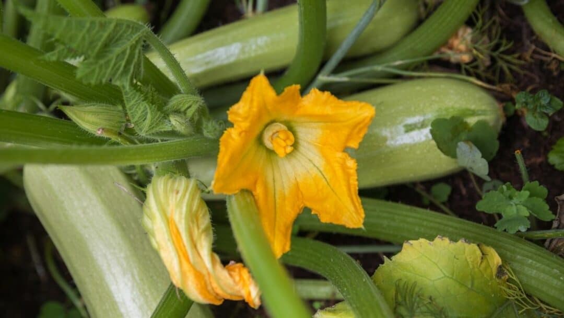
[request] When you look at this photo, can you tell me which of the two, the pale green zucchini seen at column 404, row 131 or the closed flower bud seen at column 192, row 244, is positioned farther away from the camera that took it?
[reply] pale green zucchini
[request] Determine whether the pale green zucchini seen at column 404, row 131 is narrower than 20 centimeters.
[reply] Yep.
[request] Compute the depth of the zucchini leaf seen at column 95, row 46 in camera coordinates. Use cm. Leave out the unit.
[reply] 56.5
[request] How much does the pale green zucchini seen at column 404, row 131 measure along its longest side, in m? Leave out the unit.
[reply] 0.255
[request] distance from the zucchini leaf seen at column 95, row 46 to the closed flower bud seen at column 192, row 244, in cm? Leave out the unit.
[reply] 13.6
